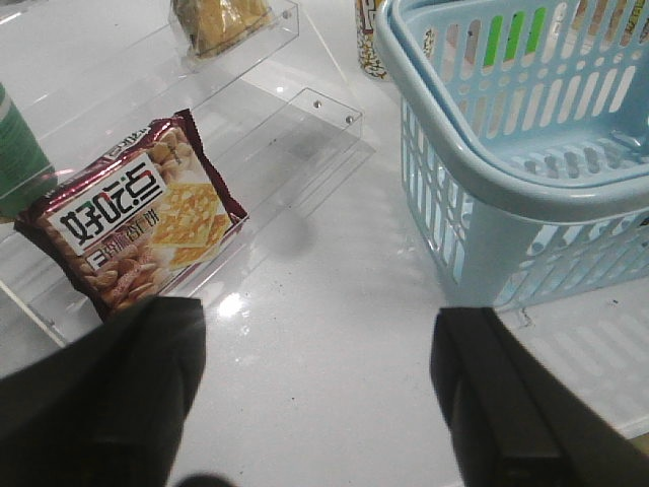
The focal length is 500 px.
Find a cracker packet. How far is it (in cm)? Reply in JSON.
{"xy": [149, 212], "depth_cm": 37.5}
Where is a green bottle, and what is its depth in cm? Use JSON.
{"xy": [27, 178], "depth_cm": 34.3}
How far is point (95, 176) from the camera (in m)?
0.348
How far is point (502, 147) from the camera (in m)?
0.506
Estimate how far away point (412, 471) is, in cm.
33.8
